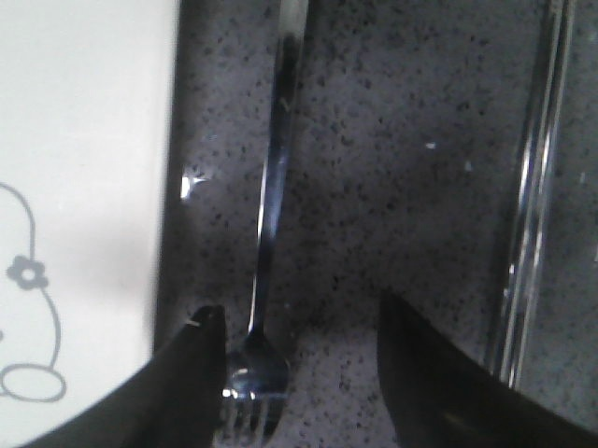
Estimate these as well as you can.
- What is the full left/right, up/down, forward/back move of the jaws toward the fork at pixel [254, 394]?
- 1.7 cm left, 3.7 cm down and 2.2 cm forward
